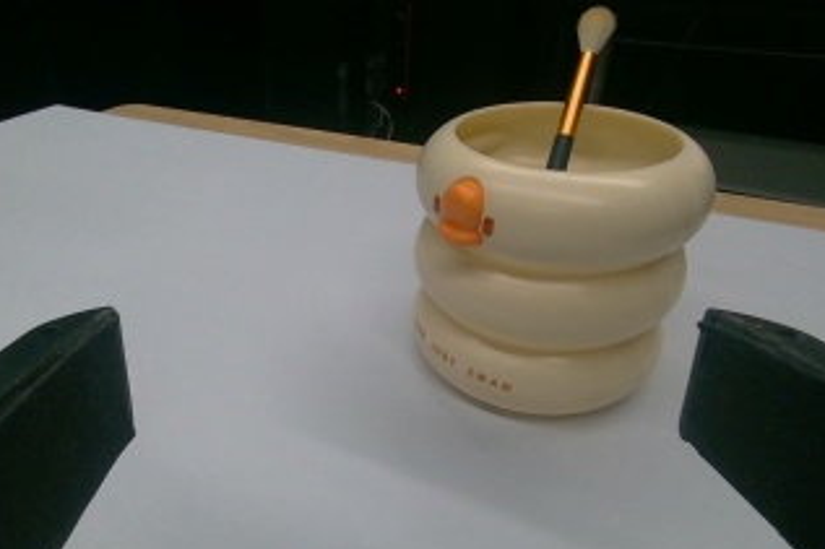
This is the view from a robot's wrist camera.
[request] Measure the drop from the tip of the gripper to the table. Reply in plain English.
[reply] The drop is 9.6cm.
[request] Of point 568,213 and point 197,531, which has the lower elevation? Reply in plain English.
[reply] It's point 197,531.
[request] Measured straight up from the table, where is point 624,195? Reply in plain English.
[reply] Its height is 9.5cm.
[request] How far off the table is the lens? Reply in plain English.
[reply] It's 16.6cm up.
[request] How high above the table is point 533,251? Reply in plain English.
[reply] It's 7.8cm up.
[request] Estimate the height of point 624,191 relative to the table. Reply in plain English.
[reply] It's 9.6cm up.
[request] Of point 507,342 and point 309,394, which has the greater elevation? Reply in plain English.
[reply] Point 507,342 is higher.
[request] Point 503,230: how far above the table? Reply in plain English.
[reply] It's 8.4cm up.
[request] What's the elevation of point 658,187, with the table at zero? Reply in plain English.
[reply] It's 9.6cm up.
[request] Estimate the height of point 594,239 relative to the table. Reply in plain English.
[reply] It's 8.3cm up.
